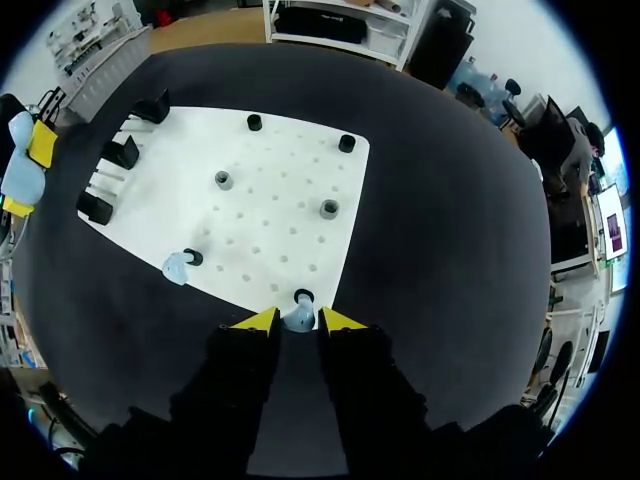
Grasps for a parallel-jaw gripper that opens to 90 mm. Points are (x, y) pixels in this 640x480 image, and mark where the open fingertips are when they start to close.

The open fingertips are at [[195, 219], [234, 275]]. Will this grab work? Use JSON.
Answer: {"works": false, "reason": "misses"}

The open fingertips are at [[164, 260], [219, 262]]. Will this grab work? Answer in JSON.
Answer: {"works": true}

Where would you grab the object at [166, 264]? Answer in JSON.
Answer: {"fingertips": [[187, 234], [192, 302]]}

